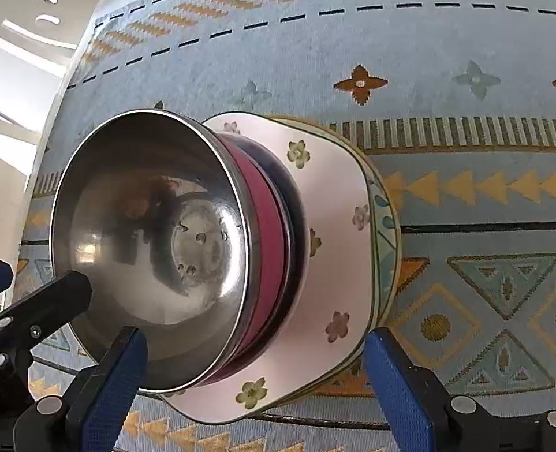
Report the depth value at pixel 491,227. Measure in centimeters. 20.5
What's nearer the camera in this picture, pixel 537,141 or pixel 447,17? pixel 537,141
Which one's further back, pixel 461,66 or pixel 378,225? pixel 461,66
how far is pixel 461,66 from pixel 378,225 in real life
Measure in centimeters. 17.3
